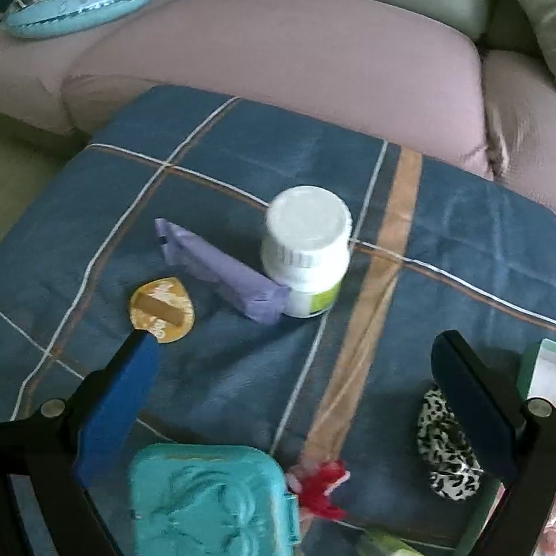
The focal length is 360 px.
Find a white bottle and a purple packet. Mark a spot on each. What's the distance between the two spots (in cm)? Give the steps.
White bottle: pixel (306, 248), depth ≈ 19.8 cm
Purple packet: pixel (219, 272), depth ≈ 23.3 cm
Gap in the image plane ≈ 5.9 cm
Depth gap = 23.3 - 19.8 = 3.5 cm
Distance = sqrt(gap in the image plane^2 + depth gap^2) = sqrt(5.9^2 + 3.5^2) = 6.9 cm
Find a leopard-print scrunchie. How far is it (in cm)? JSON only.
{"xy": [445, 452], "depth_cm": 18.5}
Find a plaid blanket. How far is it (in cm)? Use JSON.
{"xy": [236, 161], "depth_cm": 35.5}
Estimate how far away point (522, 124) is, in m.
0.465
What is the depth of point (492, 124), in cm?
48.9
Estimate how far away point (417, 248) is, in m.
0.305
